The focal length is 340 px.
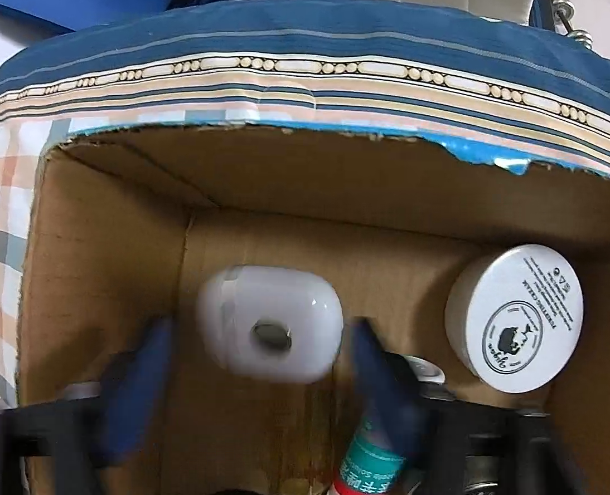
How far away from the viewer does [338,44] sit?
0.19m

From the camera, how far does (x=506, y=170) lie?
0.08 meters

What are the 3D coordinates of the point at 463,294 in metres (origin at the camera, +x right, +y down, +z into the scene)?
(0.075, 0.022, 0.149)

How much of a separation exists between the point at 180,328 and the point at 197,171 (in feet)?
0.37

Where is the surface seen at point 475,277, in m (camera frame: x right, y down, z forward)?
(0.078, 0.014, 0.142)

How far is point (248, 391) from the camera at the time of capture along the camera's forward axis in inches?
7.38

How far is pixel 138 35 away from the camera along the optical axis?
0.730 feet

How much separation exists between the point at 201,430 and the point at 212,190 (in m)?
0.15

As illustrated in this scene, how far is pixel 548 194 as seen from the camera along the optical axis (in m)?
0.09

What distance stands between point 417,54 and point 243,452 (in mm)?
269

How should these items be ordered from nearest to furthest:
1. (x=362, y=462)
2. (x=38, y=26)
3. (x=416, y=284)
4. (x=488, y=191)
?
(x=488, y=191), (x=362, y=462), (x=416, y=284), (x=38, y=26)

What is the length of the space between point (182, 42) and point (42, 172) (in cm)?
17.2

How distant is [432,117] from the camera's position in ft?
0.59

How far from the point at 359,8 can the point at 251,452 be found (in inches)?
11.77

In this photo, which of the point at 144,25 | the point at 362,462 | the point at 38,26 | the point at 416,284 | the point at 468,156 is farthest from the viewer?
the point at 38,26

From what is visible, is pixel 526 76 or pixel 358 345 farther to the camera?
pixel 526 76

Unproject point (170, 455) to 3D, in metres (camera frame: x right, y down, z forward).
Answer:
(-0.087, 0.145, 0.192)

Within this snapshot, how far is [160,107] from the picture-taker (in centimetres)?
21.1

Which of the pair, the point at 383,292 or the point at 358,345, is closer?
the point at 358,345

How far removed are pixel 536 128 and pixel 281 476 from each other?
0.26 metres

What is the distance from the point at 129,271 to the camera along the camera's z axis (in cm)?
14.9

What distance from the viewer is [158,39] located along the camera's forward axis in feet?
0.71

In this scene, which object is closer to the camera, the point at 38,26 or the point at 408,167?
the point at 408,167
